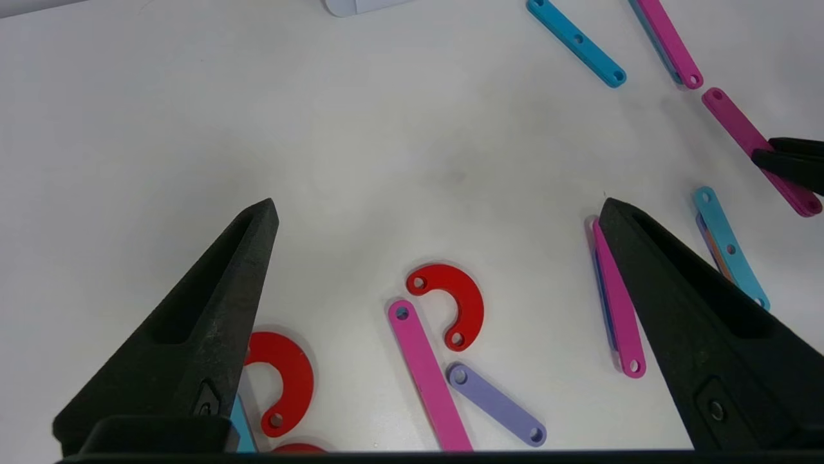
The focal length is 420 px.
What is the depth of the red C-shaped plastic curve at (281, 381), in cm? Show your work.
Real size ≈ 6.5 cm
Edges: (268, 332), (294, 426)
Size in the image = √((294 - 268)² + (426 - 332)²) = 98 px
Distance = focal length × real size / size in the image = 420 × 6.5 / 98 = 27.9 cm
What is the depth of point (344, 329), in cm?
30.1
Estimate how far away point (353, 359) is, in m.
0.298
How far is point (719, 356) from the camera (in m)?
0.078
